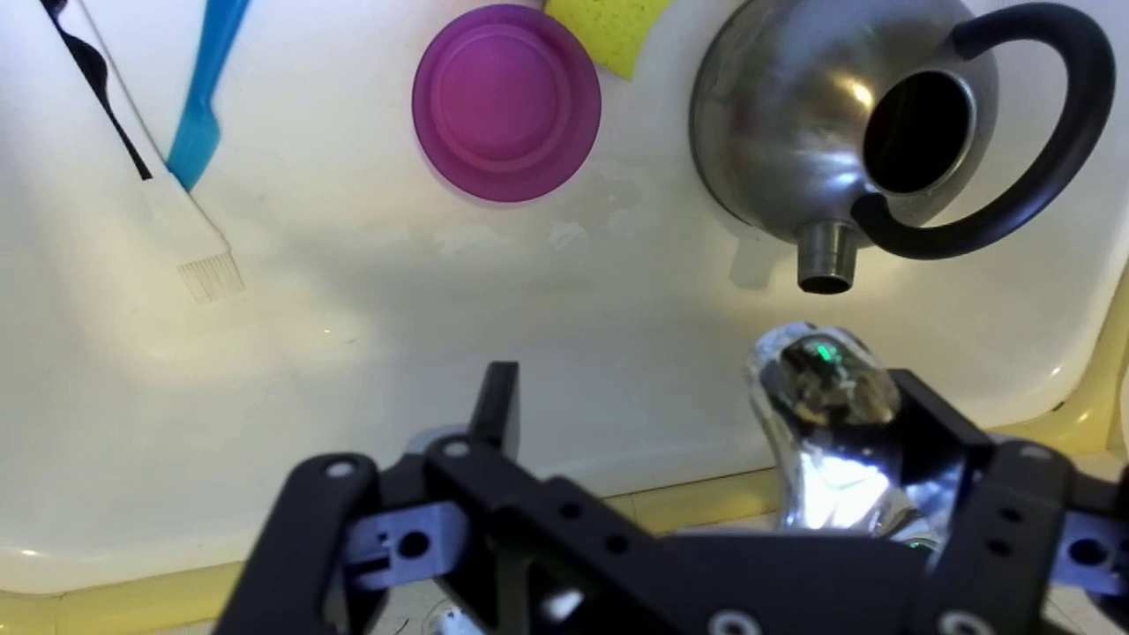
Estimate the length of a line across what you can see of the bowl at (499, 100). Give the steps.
Actual size ≈ 12.2 cm
Opposite edges: (412, 103), (601, 103)
Apparent size = 601 − 412 = 189 px
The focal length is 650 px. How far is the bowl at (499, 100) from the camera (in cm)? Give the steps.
Depth = focal length × actual size ÷ apparent size = 650 × 12.2 ÷ 189 = 42.0 cm
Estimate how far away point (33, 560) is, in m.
0.346
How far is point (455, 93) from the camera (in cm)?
43.2
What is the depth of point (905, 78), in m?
0.378
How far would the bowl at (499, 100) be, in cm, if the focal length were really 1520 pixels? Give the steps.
Depth = focal length × actual size ÷ apparent size = 1520 × 12.2 ÷ 189 = 98.1 cm
